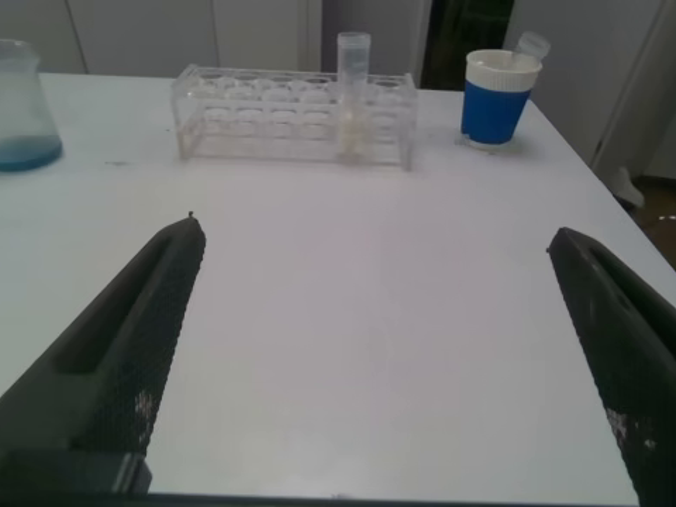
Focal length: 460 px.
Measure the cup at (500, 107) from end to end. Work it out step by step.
Actual size ≈ 10.2 cm
Edge pixels: (497, 145), (505, 51)
Apparent size = √((505 - 497)² + (145 - 51)²) = 94 px
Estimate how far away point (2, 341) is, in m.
0.281
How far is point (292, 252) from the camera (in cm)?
35.8
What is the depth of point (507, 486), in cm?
22.4
